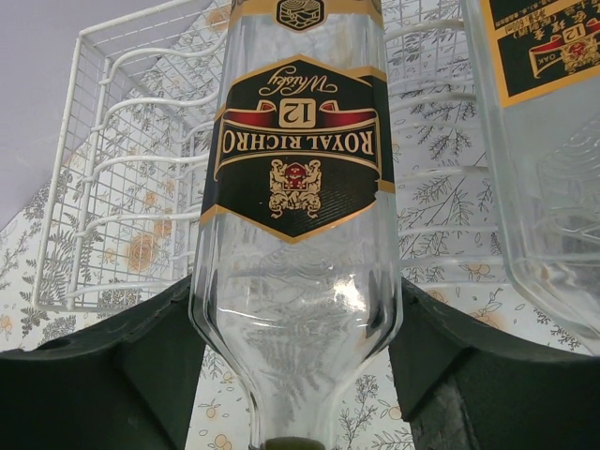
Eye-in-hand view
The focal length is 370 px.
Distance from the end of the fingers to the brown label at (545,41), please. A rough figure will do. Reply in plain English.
The brown label at (545,41) sits 12 centimetres from the gripper's fingertips.

